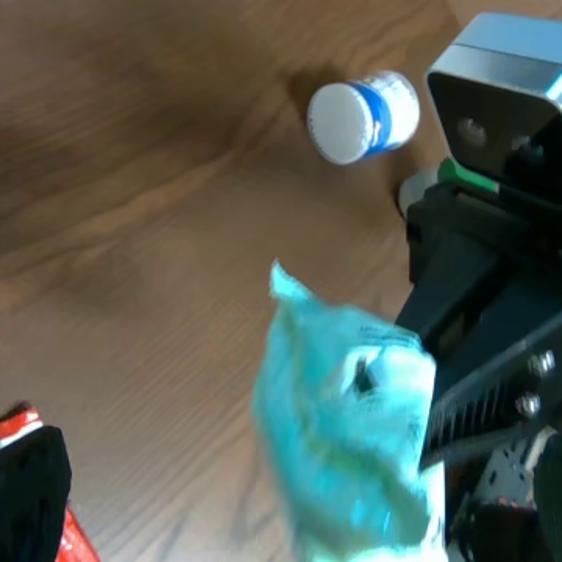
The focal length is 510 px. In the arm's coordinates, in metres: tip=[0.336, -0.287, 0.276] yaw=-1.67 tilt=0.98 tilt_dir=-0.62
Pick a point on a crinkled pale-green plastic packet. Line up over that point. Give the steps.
Crinkled pale-green plastic packet: at (345, 377)
Where the gripper would land: (33, 459)
Gap right in the picture ≈ 0.018 m
Gap up in the picture ≈ 0.018 m
Picture right, in the arm's axes = (cos(yaw), sin(yaw)) = (cos(-1.67), sin(-1.67)) = (-0.099, -0.995)
Picture up, in the arm's axes = (-sin(yaw), cos(yaw)) = (0.995, -0.099)
Move = gap right · picture right + gap up · picture up = 0.018 · (-0.099, -0.995) + 0.018 · (0.995, -0.099) = (0.016, -0.020) m
New position = tip + move = (0.336, -0.287) + (0.016, -0.020) = (0.352, -0.307) m
Distance to move = √(0.016² + (-0.020)²) = 0.026 m
Lined up before moving (within 0.02 m)? 0.026 ≥ 0.02, so no
